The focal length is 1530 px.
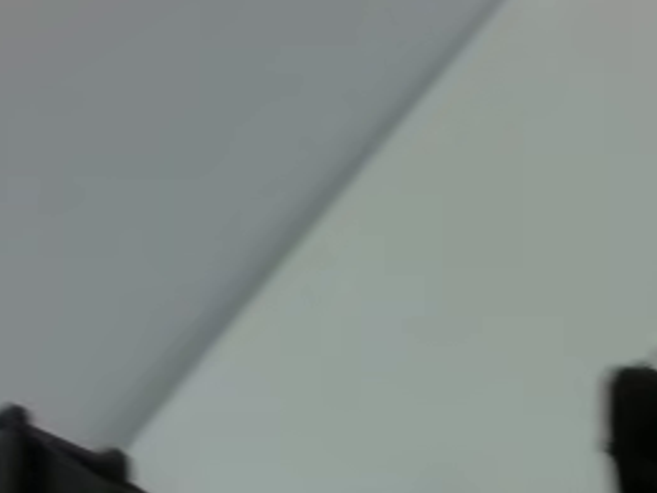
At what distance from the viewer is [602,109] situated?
650 millimetres

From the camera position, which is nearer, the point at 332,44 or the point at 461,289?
the point at 461,289

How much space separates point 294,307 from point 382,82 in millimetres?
149

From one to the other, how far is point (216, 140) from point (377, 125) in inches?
3.66

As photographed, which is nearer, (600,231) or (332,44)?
(600,231)

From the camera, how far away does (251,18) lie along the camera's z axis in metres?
0.759

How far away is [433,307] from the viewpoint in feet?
2.104

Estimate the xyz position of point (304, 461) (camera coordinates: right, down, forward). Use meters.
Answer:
(-0.010, 0.089, 0.634)

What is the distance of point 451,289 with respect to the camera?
0.641m

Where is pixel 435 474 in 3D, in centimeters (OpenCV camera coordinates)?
(4.0, 8.6, 57.1)

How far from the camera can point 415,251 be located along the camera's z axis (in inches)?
26.70

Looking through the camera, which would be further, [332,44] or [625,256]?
[332,44]

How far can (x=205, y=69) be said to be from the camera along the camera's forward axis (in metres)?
0.753

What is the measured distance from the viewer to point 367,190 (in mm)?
741

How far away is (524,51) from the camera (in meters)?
0.727

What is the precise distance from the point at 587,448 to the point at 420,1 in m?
0.345

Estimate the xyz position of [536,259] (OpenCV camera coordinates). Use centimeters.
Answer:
(8.4, 0.5, 61.2)

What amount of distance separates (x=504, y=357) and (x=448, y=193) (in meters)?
0.126

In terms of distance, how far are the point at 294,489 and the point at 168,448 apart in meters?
0.105

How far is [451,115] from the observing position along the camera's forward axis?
0.735m

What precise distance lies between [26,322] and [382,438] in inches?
8.51
